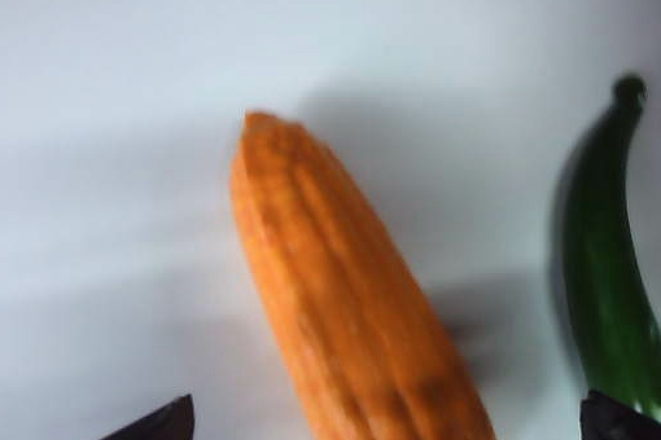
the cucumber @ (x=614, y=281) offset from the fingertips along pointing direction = 3 in
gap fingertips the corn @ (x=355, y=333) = 1 in
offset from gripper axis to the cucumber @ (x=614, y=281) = right: 3 in and up: 0 in
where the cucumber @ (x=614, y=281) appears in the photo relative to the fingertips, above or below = above
